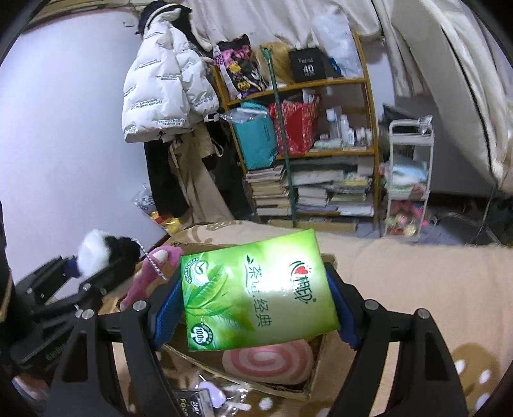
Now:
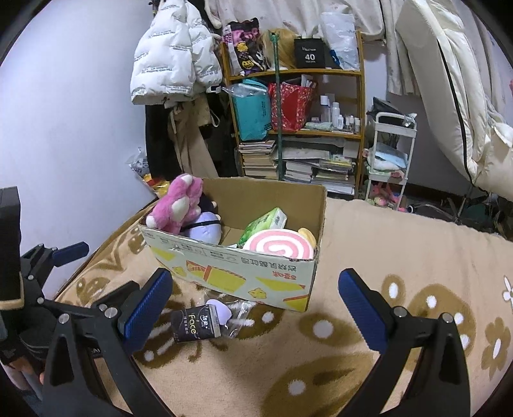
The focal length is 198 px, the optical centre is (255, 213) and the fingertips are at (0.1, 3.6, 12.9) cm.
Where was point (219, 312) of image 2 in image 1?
[212, 396]
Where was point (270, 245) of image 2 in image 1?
[260, 353]
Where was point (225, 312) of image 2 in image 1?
[219, 397]
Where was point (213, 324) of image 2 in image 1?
[204, 410]
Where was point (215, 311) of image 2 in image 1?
[208, 396]
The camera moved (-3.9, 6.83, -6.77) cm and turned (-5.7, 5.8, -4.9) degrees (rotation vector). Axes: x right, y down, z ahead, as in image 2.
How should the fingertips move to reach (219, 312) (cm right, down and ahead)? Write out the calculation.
In image 1: (212, 396)
Lens distortion: too large to triangulate
Depth: about 24.0 cm
Right of the camera: about -4.9 cm
Down from the camera: about 13.5 cm
Offset = (right, down, depth) - fingertips = (-4.9, 13.5, 24.0) - (0.1, 3.6, 12.9) = (-5.0, 9.9, 11.1) cm
Is that point where the fingertips would close? no
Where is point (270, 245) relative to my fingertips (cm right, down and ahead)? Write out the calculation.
In image 1: (260, 353)
Lens distortion: too large to triangulate
Depth: about 21.5 cm
Right of the camera = (x - centre x) * depth / focal length = (270 - 255) * 21.5 / 198 = 1.6 cm
Down from the camera = (y - centre y) * depth / focal length = (245 - 213) * 21.5 / 198 = 3.5 cm
Offset = (right, down, depth) - fingertips = (1.6, 3.5, 21.5) - (0.1, 3.6, 12.9) = (1.5, -0.1, 8.6) cm
Is that point where the fingertips would close? no
